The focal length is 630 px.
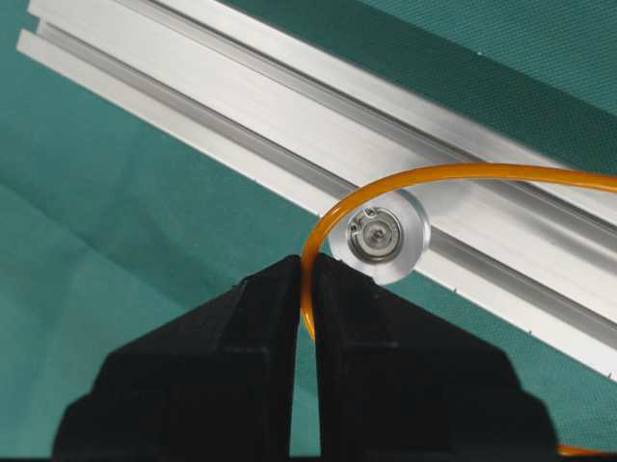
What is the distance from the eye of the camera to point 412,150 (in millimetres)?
218

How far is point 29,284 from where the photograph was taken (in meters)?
0.328

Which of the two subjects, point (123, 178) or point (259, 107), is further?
point (123, 178)

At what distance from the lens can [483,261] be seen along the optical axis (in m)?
0.226

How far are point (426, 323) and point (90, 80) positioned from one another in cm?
21.1

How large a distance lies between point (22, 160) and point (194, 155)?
0.097m

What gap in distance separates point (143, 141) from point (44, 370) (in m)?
0.141

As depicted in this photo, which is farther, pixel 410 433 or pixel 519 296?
pixel 519 296

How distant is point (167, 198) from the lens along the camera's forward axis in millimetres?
286

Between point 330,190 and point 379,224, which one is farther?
point 330,190

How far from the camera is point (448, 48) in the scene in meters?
0.234

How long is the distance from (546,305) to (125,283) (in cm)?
19.2

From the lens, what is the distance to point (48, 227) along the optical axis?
315mm

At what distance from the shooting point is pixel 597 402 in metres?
0.254

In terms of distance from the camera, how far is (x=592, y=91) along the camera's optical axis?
0.713 feet

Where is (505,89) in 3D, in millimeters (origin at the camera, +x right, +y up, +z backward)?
(74, 55, -229)

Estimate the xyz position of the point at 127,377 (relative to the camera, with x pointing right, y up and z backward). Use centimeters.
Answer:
(-2.1, -1.7, -7.6)
